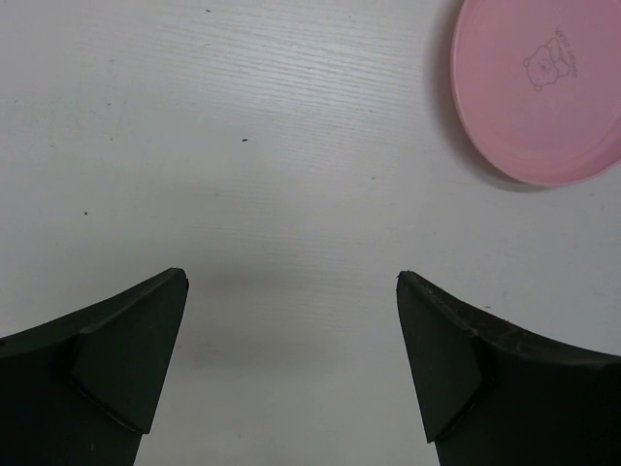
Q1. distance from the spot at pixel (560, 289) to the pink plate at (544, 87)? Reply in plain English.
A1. The actual distance between the spot at pixel (560, 289) and the pink plate at (544, 87) is close to 18.8 centimetres.

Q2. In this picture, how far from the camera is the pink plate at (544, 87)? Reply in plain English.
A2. In camera coordinates, the pink plate at (544, 87) has a depth of 32.2 centimetres.

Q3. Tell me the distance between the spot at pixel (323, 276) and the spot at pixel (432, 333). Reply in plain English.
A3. A string stretched from the spot at pixel (323, 276) to the spot at pixel (432, 333) would measure 22.3 centimetres.

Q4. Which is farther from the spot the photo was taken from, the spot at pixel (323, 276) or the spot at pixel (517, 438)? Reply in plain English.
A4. As for the spot at pixel (323, 276) and the spot at pixel (517, 438), the farther away is the spot at pixel (323, 276).

